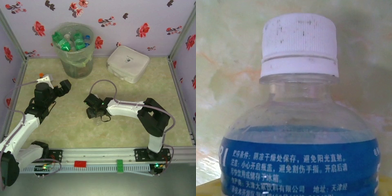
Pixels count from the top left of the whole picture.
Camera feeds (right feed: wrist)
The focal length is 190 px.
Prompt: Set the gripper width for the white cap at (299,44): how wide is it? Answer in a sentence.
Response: It measures about 3.4 centimetres.

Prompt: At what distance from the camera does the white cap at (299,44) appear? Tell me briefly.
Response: Approximately 7.8 centimetres.

